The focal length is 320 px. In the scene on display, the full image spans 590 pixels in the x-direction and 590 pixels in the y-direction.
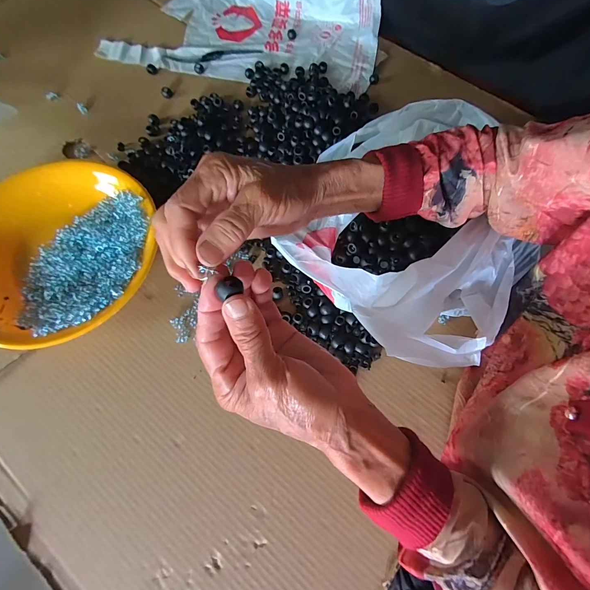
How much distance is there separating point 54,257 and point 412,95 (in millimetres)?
600

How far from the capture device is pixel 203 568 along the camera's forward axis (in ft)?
1.07

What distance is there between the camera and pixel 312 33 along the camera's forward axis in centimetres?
56.0

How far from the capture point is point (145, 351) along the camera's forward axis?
403mm

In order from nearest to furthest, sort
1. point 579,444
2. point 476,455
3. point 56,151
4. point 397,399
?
point 579,444
point 476,455
point 397,399
point 56,151

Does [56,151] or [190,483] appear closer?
[190,483]

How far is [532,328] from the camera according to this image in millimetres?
296

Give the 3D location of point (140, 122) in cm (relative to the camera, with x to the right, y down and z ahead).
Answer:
(-24.1, -27.5, 51.3)

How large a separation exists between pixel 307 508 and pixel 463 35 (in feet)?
2.25

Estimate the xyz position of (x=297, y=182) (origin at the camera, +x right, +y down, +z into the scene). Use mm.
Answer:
(3, -80, 220)

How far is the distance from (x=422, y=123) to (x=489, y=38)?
24.4 cm

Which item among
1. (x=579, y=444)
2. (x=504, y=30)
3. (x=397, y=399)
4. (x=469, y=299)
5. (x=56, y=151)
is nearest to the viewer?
(x=579, y=444)

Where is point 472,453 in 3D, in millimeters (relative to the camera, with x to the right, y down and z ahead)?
(159, 140, 273)

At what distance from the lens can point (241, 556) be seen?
32.7cm

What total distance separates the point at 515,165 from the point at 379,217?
0.405 feet

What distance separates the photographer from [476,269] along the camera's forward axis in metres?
0.29

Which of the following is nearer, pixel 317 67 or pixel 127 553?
pixel 127 553

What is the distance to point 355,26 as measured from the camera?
55.0 cm

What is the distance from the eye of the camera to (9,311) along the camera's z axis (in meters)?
0.41

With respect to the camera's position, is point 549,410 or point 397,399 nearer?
point 549,410

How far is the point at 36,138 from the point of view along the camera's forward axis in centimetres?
51.4

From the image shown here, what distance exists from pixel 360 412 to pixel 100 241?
0.39 m

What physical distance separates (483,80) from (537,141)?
1.192 ft
